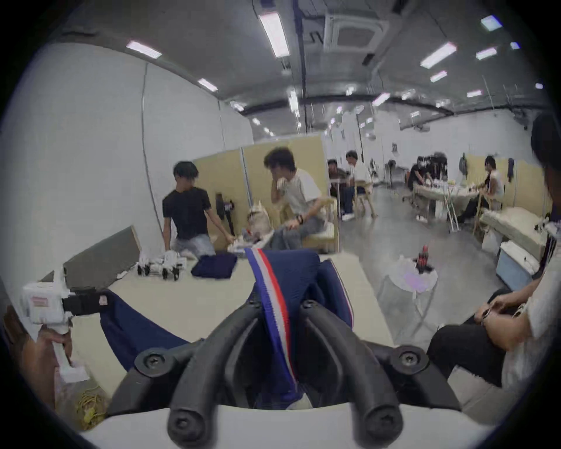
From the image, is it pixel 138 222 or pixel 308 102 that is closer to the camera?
pixel 138 222

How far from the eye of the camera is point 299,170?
1.425 m

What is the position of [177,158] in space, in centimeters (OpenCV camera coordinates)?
(-152.8, -98.4, 204.9)

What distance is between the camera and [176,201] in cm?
135.3

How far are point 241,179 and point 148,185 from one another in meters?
1.188

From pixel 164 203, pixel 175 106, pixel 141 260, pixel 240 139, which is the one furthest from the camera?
pixel 240 139

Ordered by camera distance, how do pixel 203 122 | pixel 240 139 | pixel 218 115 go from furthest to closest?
pixel 240 139, pixel 218 115, pixel 203 122

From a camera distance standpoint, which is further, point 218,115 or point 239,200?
point 218,115

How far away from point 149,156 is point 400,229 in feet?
12.415

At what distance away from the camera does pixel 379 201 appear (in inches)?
157.79

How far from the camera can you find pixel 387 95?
3.855 meters

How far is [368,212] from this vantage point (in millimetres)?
3260

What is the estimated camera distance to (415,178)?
315.3cm

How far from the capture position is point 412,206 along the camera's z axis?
10.721 ft

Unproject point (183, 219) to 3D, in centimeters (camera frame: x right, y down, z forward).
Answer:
(-91.7, -5.1, 139.6)

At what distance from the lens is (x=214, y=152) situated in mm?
3066

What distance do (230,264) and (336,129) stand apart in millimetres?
6831

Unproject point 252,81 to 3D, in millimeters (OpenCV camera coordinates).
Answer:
(-1118, -5608, 4886)

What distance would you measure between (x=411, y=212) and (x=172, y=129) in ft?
15.389

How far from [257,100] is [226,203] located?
5.736m

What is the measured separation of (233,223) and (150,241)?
1106 millimetres

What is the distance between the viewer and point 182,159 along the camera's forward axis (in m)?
2.157

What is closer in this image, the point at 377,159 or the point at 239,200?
the point at 239,200
